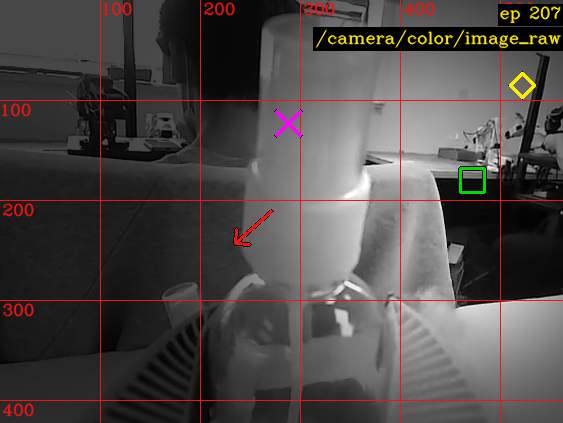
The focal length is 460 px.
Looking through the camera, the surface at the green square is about 2.0 m away.
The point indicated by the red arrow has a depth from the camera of 0.4 m.
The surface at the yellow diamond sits 3.0 m from the camera.
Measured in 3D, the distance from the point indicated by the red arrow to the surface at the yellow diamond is 3.2 m.
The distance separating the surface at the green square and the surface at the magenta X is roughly 2.1 m.
